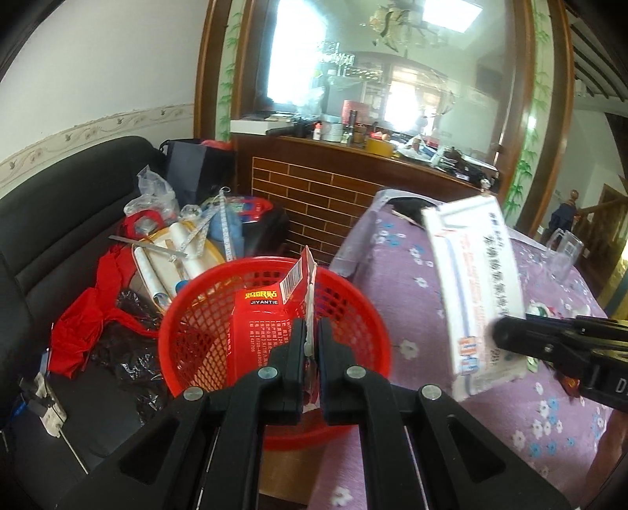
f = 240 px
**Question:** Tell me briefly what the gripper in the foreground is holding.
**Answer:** A red box

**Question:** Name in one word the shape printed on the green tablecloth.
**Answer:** Flowers (the cloth is purple)

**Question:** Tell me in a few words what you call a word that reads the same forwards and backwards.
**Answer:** A palindrome

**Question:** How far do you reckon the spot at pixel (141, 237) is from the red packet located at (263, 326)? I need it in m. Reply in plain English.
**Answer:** I get 0.770 m.

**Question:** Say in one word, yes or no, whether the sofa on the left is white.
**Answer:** No

